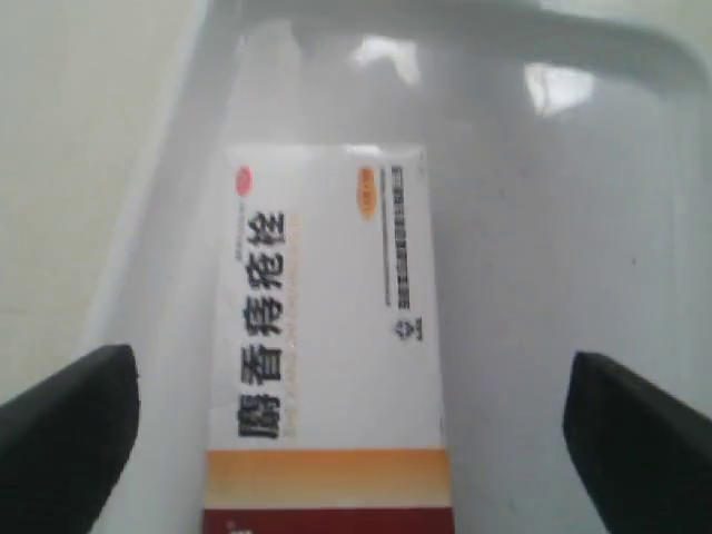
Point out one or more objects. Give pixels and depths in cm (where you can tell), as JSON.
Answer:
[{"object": "white tray", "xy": [556, 223], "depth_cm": 18.5}, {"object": "medicine box", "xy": [328, 335]}]

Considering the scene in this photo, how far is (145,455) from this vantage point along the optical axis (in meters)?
0.158

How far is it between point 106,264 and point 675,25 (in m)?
0.229

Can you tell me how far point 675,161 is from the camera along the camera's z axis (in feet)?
0.633

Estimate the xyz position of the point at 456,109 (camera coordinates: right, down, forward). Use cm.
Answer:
(3.8, -4.9, 20.2)

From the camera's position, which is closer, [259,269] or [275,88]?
[259,269]

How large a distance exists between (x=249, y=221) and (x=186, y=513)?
0.083 metres

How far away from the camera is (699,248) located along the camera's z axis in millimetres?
180

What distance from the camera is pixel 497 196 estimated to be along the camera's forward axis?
189mm

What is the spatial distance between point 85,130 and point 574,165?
0.174 m

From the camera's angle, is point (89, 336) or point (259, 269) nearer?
point (259, 269)

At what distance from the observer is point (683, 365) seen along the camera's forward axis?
16.8 centimetres

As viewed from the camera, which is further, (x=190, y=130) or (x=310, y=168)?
(x=190, y=130)

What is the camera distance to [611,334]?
0.563 feet

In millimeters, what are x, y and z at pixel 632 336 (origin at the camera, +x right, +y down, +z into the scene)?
(86, 29, 172)

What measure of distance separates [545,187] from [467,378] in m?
0.072

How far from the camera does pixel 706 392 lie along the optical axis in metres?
0.164

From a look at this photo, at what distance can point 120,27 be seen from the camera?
0.214 metres
